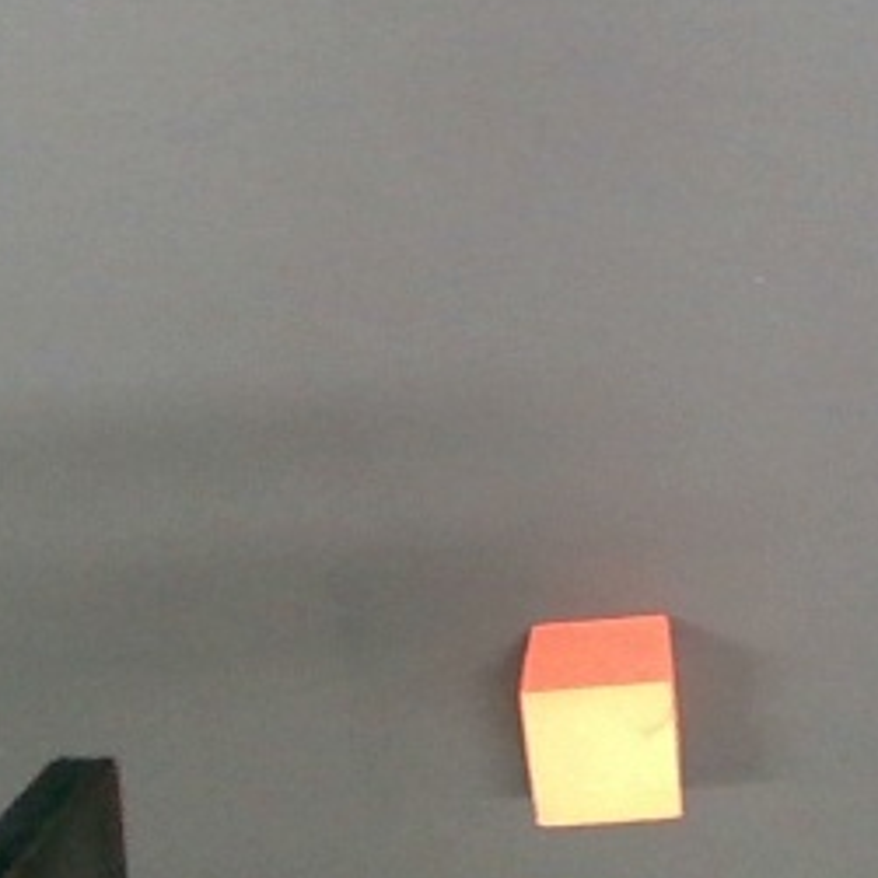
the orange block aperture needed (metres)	0.062
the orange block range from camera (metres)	0.549
